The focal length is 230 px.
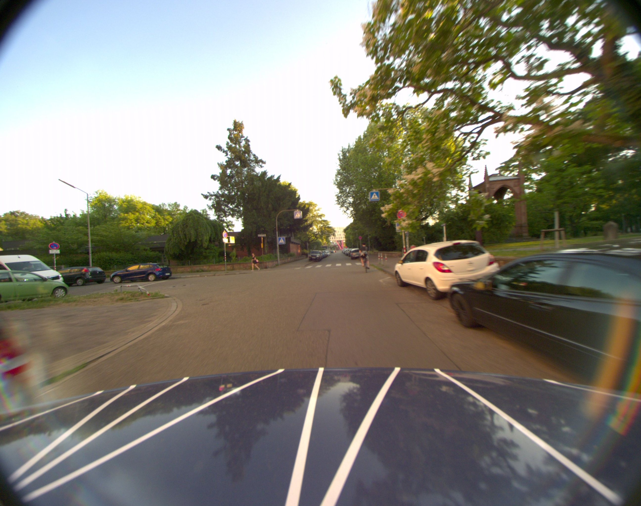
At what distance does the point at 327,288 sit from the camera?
9.61 meters

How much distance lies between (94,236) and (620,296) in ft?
117

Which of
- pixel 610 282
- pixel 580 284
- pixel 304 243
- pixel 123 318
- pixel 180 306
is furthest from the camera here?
pixel 304 243

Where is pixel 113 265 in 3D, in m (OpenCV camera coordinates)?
(-21.26, 0.98, 22.92)

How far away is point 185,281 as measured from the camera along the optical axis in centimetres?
1660

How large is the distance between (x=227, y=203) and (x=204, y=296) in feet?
77.8

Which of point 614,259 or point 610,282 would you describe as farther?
point 614,259

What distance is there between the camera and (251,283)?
43.4 ft

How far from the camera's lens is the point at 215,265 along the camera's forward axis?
21754 mm

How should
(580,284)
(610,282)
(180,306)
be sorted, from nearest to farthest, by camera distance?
(610,282)
(580,284)
(180,306)

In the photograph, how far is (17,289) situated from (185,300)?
727 cm

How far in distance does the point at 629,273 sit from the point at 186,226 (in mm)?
23951

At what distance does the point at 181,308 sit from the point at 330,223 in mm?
51753

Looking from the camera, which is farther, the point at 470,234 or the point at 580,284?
the point at 470,234

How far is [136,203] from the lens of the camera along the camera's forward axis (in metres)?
52.1

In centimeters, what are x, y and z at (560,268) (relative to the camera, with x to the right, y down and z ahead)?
(271, 15, 255)

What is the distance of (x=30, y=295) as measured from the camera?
10056 millimetres

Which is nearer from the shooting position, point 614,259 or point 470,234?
point 614,259

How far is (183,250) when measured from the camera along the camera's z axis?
21713 mm

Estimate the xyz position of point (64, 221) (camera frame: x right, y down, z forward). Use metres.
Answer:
(-61.56, -8.29, 53.94)

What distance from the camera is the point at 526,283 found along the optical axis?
2.83 m

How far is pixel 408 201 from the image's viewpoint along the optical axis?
906cm

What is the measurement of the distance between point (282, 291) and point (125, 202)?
7391 cm
